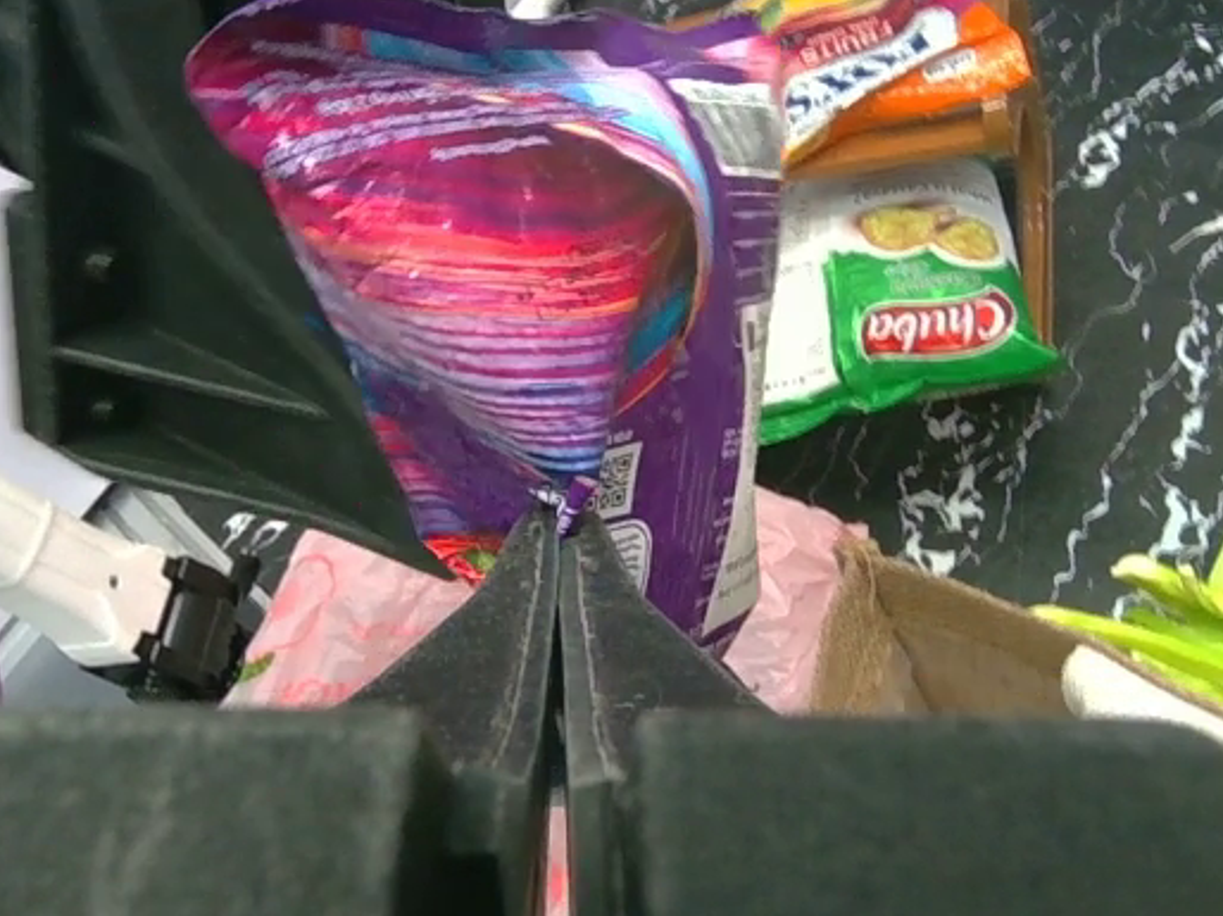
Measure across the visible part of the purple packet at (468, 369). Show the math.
True size: about 7.9 cm
Edges: (457, 569), (489, 13)
Size in the image = sqrt((489 - 457)^2 + (569 - 13)^2) = 557 px
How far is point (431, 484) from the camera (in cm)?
15.1
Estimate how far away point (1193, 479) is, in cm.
50.4
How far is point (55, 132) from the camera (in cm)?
16.2
